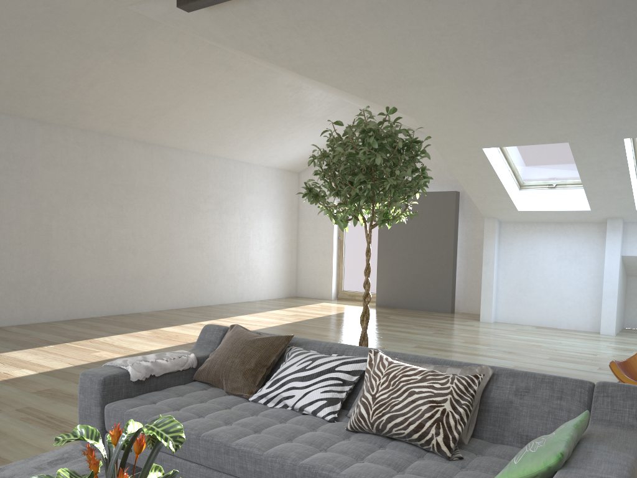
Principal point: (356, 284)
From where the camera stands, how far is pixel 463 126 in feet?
21.8

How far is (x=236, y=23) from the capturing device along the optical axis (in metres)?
5.76

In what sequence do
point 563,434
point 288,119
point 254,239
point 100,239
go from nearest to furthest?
point 563,434
point 100,239
point 288,119
point 254,239

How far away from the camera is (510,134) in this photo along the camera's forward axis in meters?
6.58

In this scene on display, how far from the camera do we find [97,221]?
834 centimetres

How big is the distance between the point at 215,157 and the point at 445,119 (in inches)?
204

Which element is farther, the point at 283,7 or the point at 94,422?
the point at 283,7

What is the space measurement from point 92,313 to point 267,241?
13.4 ft

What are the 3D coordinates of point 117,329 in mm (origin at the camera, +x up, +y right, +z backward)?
(-594, -3181, -7334)

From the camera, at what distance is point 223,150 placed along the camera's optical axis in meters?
10.1

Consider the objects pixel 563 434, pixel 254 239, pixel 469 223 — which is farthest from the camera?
pixel 254 239

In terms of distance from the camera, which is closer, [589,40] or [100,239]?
[589,40]

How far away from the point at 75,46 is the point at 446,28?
4218 mm

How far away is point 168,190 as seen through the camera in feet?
30.8

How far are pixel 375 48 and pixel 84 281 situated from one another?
5495mm

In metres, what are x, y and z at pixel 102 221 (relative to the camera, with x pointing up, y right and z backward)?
(0.97, -3.86, -8.41)

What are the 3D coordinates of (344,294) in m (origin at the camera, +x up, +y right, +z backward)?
(-0.20, -0.26, -12.04)

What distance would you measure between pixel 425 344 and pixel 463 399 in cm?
470

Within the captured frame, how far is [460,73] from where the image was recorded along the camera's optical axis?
5720mm

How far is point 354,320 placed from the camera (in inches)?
351

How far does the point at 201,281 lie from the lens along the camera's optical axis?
1013 centimetres

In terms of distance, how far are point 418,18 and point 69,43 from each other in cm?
398

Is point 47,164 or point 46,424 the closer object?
point 46,424
